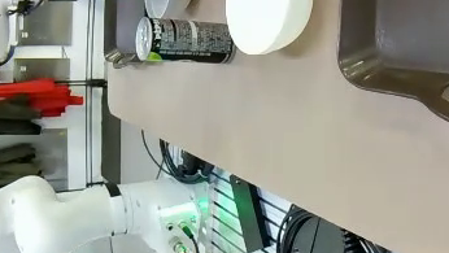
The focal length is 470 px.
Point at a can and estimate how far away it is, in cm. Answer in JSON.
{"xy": [161, 39], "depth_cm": 51.7}
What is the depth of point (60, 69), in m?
3.810
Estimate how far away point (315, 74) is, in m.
0.451
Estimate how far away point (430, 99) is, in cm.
30.9
